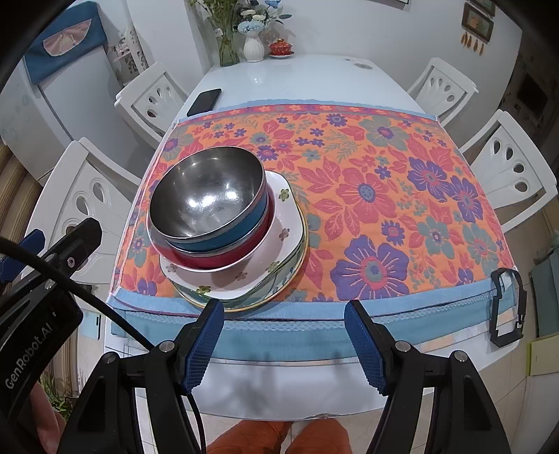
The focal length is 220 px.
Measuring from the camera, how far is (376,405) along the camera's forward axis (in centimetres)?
20.5

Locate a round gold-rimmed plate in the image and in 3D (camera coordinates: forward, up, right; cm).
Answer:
[279, 283], at (24.0, -4.0, -0.2)

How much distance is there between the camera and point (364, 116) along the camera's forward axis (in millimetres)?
426

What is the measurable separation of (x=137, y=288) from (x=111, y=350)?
13.1 cm

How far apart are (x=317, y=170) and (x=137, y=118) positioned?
0.541m

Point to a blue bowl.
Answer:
(223, 238)

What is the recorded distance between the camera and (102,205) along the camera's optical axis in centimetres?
36.9

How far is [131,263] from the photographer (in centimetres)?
29.0

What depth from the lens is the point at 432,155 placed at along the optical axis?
1.198 feet

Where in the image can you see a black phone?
(204, 101)

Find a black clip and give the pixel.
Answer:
(506,307)

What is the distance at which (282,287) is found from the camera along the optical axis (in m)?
0.241

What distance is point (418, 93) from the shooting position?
0.688 meters

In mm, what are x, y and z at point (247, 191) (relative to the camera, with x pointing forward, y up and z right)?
(198, 53, -32)

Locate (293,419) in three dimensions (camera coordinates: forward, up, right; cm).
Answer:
(20.8, -21.7, 1.5)

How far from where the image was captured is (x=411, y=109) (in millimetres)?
474

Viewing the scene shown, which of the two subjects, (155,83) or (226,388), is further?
(155,83)

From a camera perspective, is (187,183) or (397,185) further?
(397,185)

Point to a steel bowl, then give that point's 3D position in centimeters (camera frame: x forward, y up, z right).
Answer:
(207, 195), at (21.5, 5.6, -7.8)

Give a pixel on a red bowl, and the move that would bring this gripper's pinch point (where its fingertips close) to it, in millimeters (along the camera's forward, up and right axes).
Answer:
(217, 260), offset (60, 25, -59)

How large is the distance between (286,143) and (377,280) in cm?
29.8

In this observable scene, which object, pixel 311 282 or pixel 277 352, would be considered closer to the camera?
pixel 277 352

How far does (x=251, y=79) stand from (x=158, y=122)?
0.351 m
